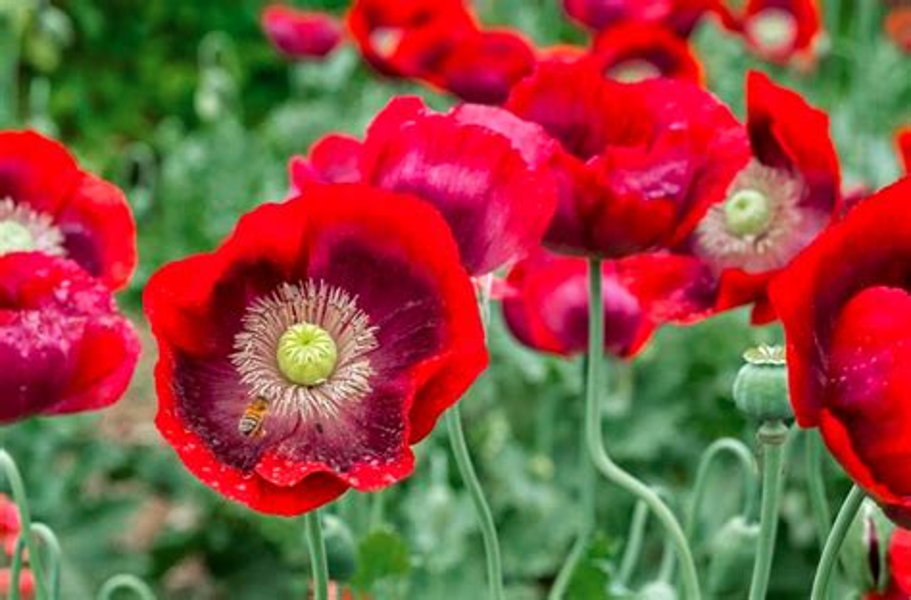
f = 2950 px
What size is the green seed pod @ (763, 385) along its longest edge? (Unit: millimetres) Roughly is fine. -> 22 millimetres.
Planning a pinch grasp: is the red poppy flower @ (314, 347) narrower than the 70 millimetres finger gap? -> No.
Can you estimate how wide the green seed pod @ (763, 385) actually is? (Unit: millimetres) Roughly is fine. -> 16 millimetres.
How far into the scene is the red poppy flower @ (314, 347), counting from the camera? (Unit: millimetres) Roughly is fine. -> 888 millimetres.
The red poppy flower @ (314, 347) to the green seed pod @ (763, 385), how far? (Unit: millimetres) Roughly is fine. -> 137 millimetres.
